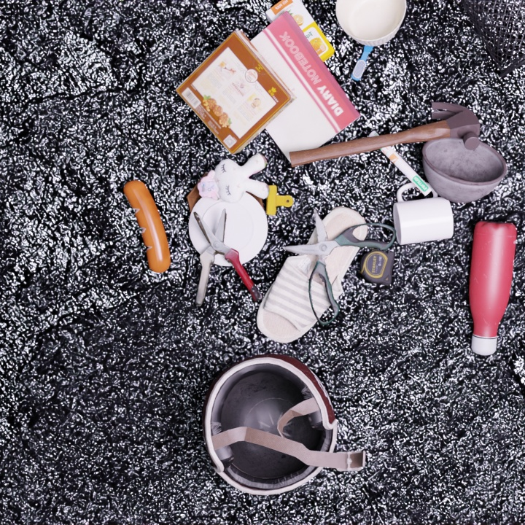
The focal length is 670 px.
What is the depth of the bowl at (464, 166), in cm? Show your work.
Edges: (423, 169), (507, 169)
Real size ≈ 14.3 cm
Size in the image = 507 − 423 = 84 px
Distance from the camera = focal length × real size / size in the image = 670 × 14.3 / 84 = 114.1 cm
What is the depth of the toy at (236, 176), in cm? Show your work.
Edges: (198, 193), (266, 184)
Real size ≈ 11.6 cm
Size in the image = √((266 − 198)² + (193 − 184)²) = 69 px
Distance from the camera = focal length × real size / size in the image = 670 × 11.6 / 69 = 112.6 cm
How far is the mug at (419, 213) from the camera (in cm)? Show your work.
Edges: (411, 182), (411, 243)
Real size ≈ 10.7 cm
Size in the image = 243 − 182 = 61 px
Distance from the camera = focal length × real size / size in the image = 670 × 10.7 / 61 = 117.5 cm
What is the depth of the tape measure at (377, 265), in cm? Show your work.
Edges: (377, 249), (377, 283)
Real size ≈ 6.1 cm
Size in the image = 283 − 249 = 34 px
Distance from the camera = focal length × real size / size in the image = 670 × 6.1 / 34 = 120.2 cm
